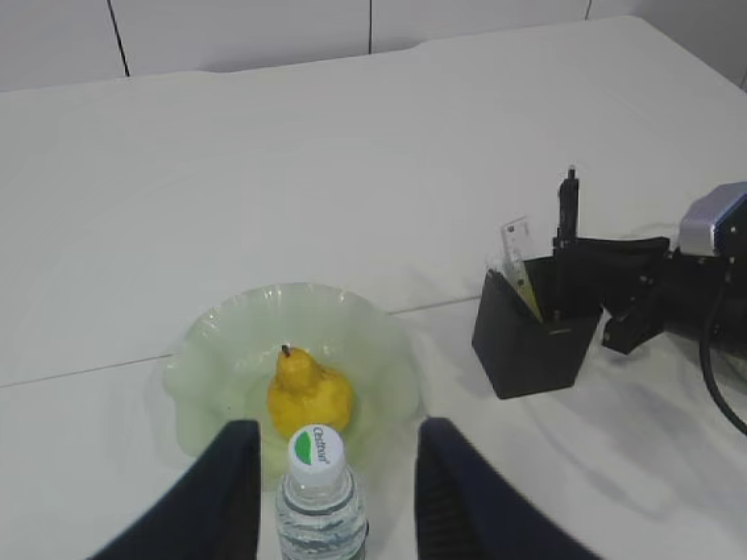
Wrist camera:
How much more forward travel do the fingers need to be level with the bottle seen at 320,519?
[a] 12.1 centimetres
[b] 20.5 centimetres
b
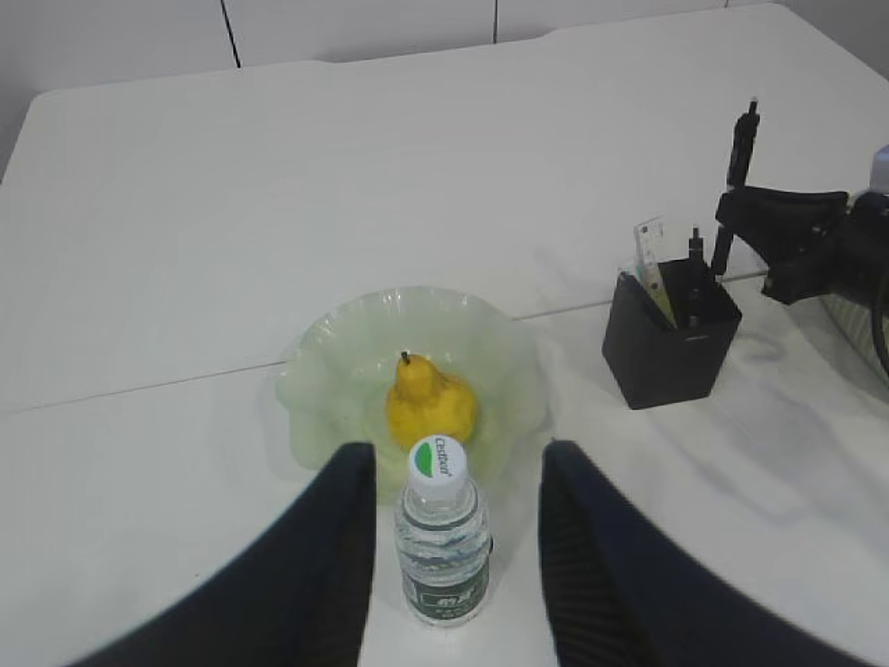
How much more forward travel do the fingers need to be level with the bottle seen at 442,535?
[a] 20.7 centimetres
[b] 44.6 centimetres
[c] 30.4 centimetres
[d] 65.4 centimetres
a
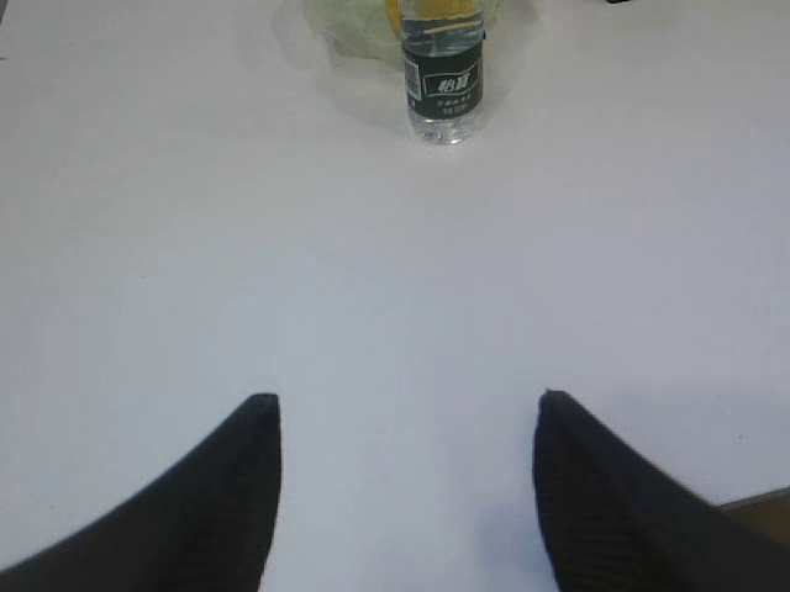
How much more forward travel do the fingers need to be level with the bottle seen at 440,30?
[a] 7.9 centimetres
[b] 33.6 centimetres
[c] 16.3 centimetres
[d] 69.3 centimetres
b
